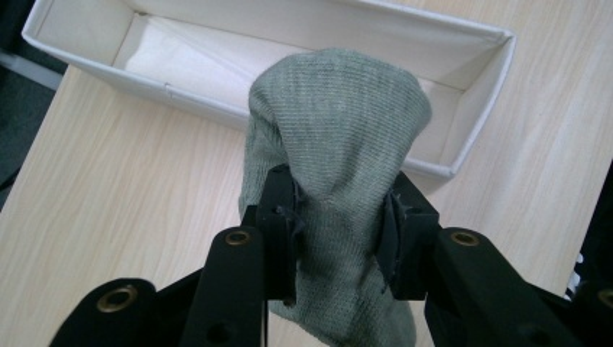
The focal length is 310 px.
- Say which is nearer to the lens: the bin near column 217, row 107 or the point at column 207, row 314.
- the point at column 207, row 314
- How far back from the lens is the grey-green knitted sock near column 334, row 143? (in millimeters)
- around 91 millimeters
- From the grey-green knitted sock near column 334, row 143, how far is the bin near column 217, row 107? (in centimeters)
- around 16.9 centimeters
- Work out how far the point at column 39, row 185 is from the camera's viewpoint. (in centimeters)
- around 39.5 centimeters
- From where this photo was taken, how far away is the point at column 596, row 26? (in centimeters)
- around 27.3 centimeters
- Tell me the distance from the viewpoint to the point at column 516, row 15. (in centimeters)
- around 28.9 centimeters
